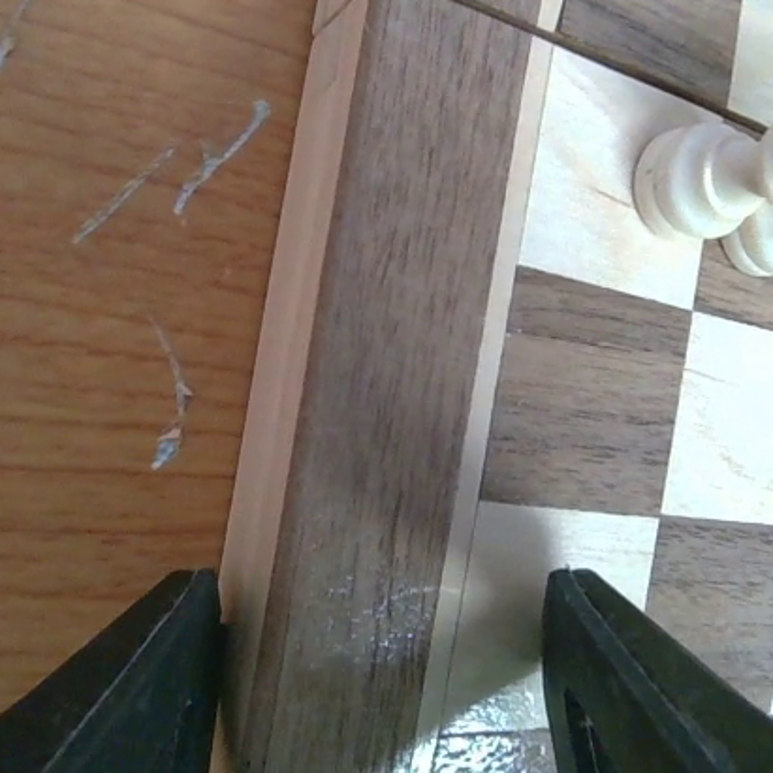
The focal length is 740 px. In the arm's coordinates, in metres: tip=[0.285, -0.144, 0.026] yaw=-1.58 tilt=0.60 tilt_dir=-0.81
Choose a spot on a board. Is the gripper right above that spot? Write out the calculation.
Board: pixel (512, 386)
Where the gripper would land: (384, 616)
Error right in the image ≈ 0.017 m
Error up in the image ≈ 0.030 m
Image right, in the arm's axes = (cos(yaw), sin(yaw)) = (cos(-1.58), sin(-1.58)) = (-0.009, -1.000)
Image up, in the arm's axes = (-sin(yaw), cos(yaw)) = (1.000, -0.009)
Move = error right * image right + error up * image up = 0.017 * (-0.009, -1.000) + 0.030 * (1.000, -0.009) = (0.030, -0.017) m
New position = tip + move = (0.285, -0.144) + (0.030, -0.017) = (0.315, -0.161) m
Length of the move = sqrt(0.030^2 + (-0.017)^2) = 0.034 m
Lined up (within 0.02 m)? 0.034 >= 0.02, so no
